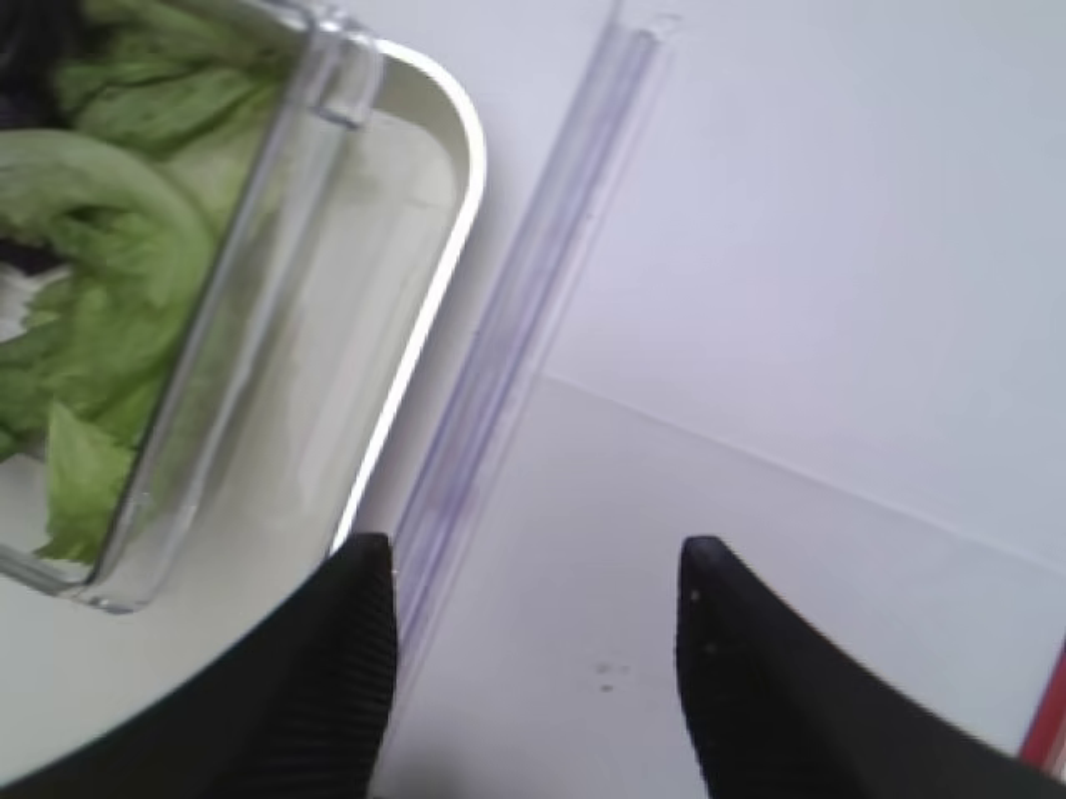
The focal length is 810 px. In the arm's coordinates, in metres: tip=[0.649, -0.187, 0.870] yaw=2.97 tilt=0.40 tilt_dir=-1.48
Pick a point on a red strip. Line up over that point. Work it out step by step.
Red strip: pixel (1038, 749)
Where the gripper would land: (573, 501)
Offset right in the image ≈ 0.118 m
Offset up in the image ≈ -0.060 m
Image right, in the arm's axes = (cos(yaw), sin(yaw)) = (cos(2.97), sin(2.97)) = (-0.985, 0.171)
Image up, in the arm's axes = (-sin(yaw), cos(yaw)) = (-0.171, -0.985)
Move = offset right * image right + offset up * image up = 0.118 * (-0.985, 0.171) + (-0.060) * (-0.171, -0.985) = (-0.106, 0.079) m
Goal = tip + move = (0.649, -0.187) + (-0.106, 0.079) = (0.543, -0.108) m
Length of the move = sqrt((-0.106)^2 + 0.079^2) = 0.132 m
Lined up before moving (within 0.02 m)? 0.132 >= 0.02, so no
